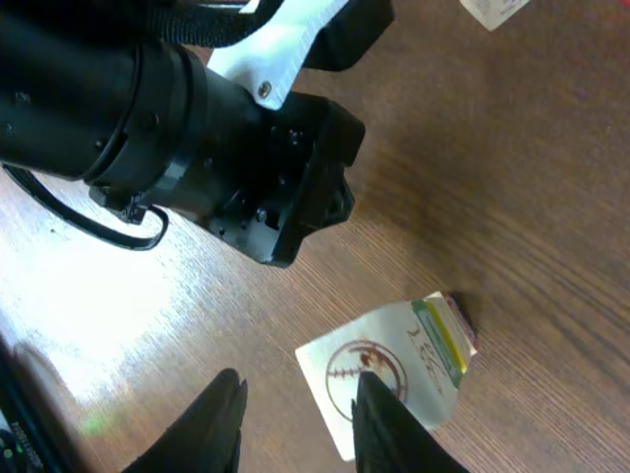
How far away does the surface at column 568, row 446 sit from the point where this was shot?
21.6 cm.
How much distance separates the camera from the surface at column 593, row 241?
22.2 cm.
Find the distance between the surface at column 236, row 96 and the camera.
16.3 cm.
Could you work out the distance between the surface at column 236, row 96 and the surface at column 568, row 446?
22.8 cm.
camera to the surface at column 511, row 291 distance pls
23.3 cm.
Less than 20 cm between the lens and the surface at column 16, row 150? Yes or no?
Yes.
